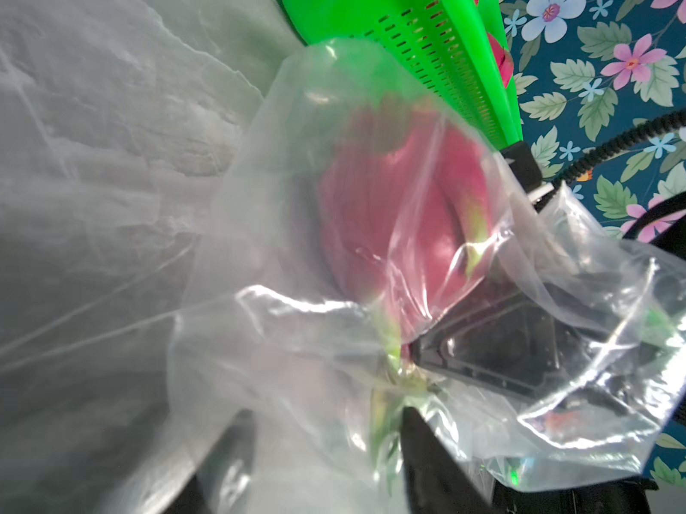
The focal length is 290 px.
By what amount is the spot at (645, 169) deeper than the spot at (79, 243)? Don't use digits.

Forty-three centimetres

depth from camera for the spot at (148, 326)
Don't use digits.

Ten centimetres

Estimate the real-world distance between the spot at (72, 75) and the spot at (133, 470). Don't use digits.

Twelve centimetres

In this picture, how far from the camera is the spot at (133, 470)? Don't use digits.

Nine centimetres

Please report the distance between the lens and the spot at (72, 75). Don't use digits.

Nine centimetres

How far away does the spot at (59, 452) sit from the point where this was shot? Don't use digits.

Seven centimetres

What is the distance between the camera and the spot at (222, 440)? Don't use digits.

Eight centimetres

what is distance between the spot at (59, 452) and the spot at (148, 326)
Don't use digits.

Four centimetres

